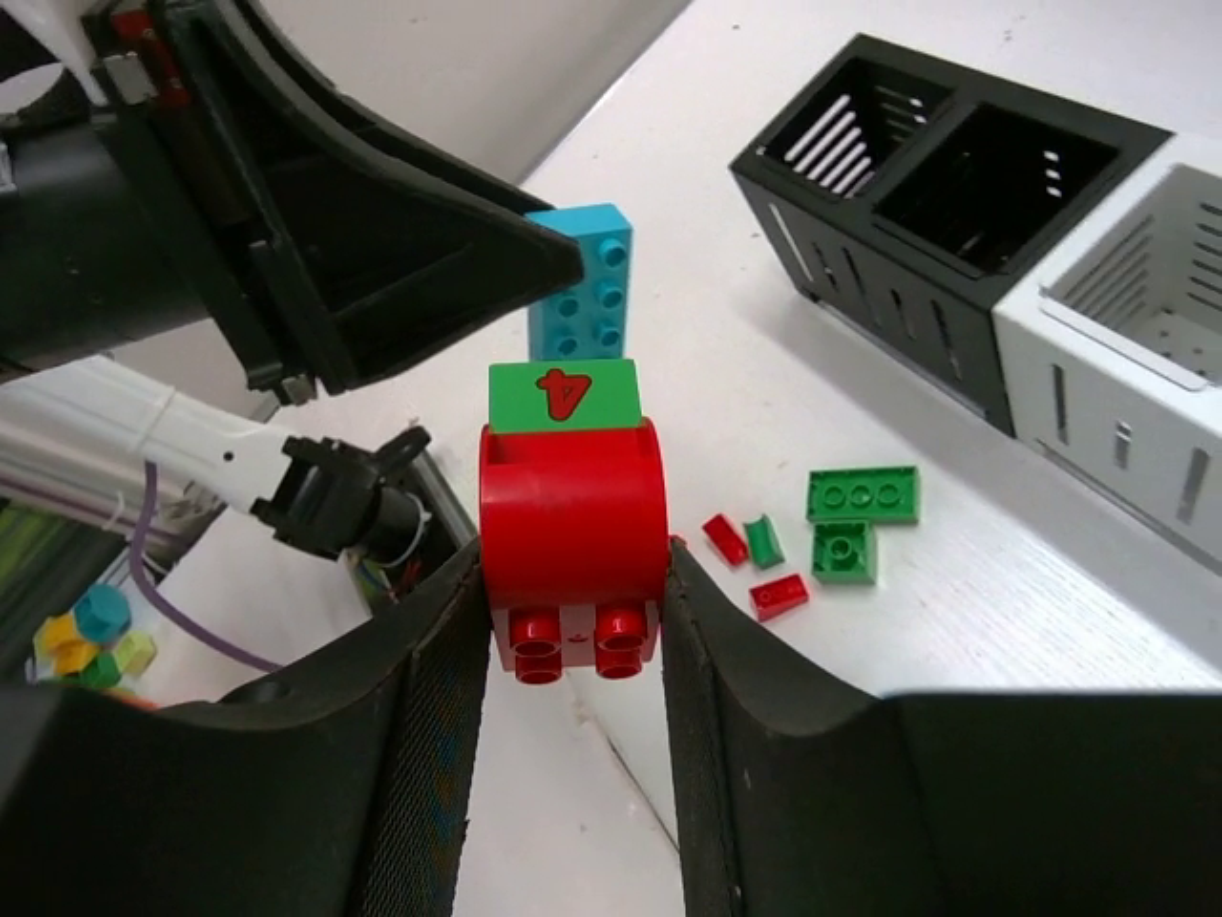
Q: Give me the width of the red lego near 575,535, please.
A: I'd estimate 1.3 inches.
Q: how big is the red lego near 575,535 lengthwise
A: around 1.8 inches
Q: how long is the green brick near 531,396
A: Approximately 1.2 inches.
